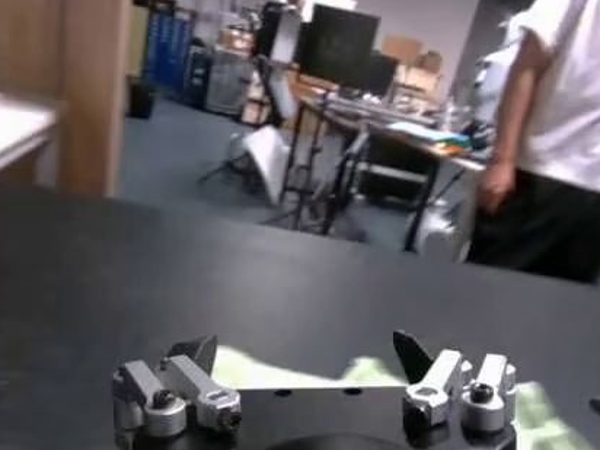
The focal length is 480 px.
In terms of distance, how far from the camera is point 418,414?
0.156m

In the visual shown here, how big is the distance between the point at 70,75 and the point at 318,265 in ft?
3.125

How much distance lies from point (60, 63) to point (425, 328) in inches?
47.98

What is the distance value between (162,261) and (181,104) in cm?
633.0

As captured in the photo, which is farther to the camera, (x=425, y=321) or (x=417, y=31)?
(x=417, y=31)

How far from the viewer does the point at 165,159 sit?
382.6 centimetres

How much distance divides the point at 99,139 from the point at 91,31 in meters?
0.243

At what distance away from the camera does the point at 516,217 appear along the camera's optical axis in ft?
4.033

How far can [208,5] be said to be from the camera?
7363mm

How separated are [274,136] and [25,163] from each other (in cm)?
257.9

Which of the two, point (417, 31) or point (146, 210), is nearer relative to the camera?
point (146, 210)

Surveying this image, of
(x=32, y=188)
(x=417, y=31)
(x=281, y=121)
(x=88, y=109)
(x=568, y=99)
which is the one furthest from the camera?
(x=417, y=31)

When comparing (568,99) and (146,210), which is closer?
(146,210)

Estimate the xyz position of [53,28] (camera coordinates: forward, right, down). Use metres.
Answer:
(1.241, -0.649, -0.515)

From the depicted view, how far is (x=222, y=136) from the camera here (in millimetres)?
5139

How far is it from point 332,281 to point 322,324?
3.70 inches

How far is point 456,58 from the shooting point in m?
7.295

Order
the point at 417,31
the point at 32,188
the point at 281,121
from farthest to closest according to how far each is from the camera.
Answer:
the point at 417,31 → the point at 281,121 → the point at 32,188

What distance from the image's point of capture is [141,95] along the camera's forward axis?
197.50 inches

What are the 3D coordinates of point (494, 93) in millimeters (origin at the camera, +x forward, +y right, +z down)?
(2747, 1104, -742)

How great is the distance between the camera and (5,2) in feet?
3.876

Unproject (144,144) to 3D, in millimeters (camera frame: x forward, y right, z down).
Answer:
(4060, -1325, -680)

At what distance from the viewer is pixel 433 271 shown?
639mm
